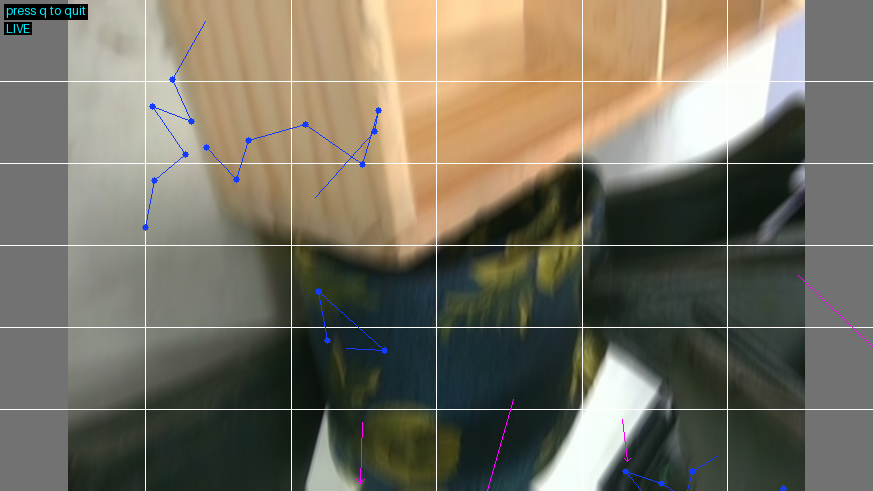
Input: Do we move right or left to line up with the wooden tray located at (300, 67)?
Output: left
